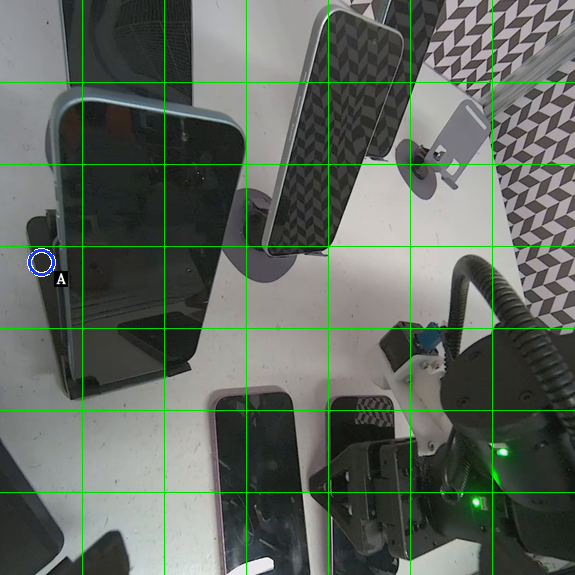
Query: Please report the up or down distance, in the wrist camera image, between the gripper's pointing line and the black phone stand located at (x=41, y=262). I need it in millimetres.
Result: 19 millimeters up.
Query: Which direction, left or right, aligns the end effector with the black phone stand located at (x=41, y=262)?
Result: Left.
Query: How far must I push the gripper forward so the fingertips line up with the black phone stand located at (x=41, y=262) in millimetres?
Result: 177 millimeters.
